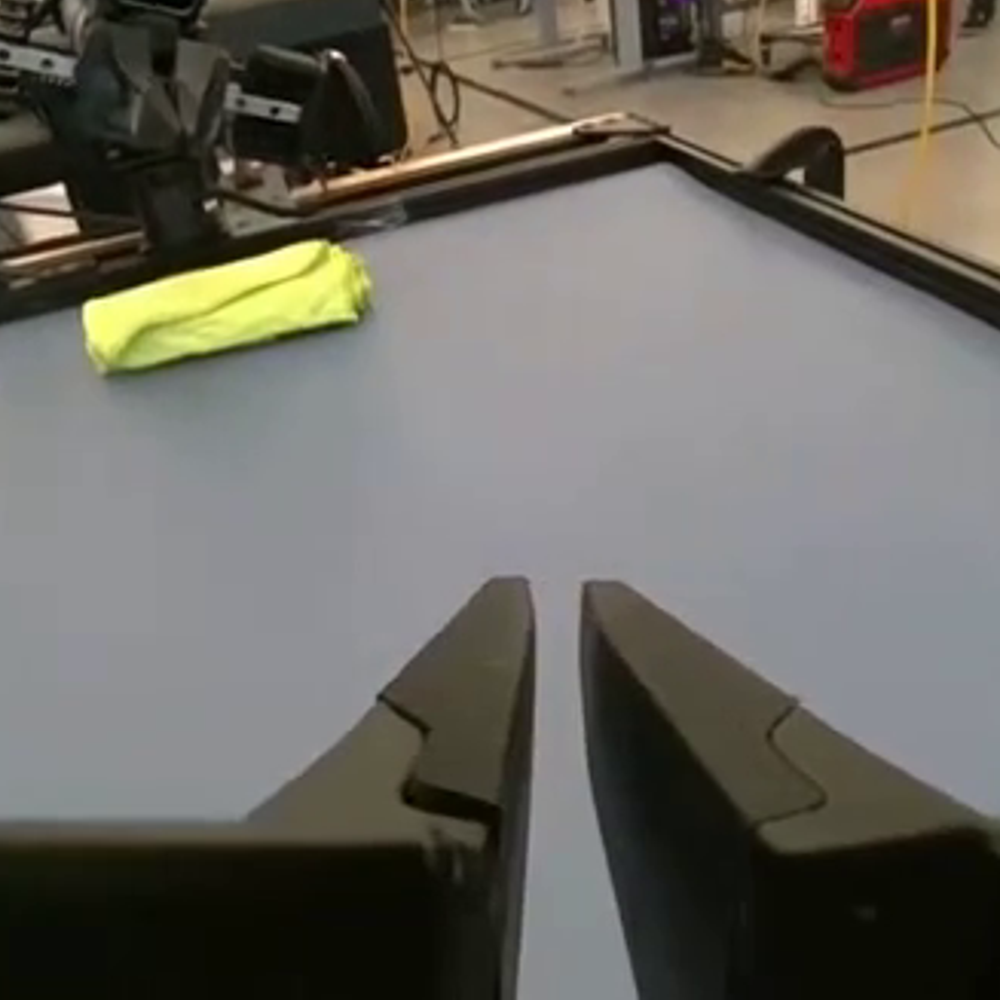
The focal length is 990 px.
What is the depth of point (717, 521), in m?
0.38
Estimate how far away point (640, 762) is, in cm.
8.2
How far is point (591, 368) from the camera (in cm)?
51.6
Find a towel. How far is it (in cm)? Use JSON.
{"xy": [215, 310], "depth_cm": 62.2}
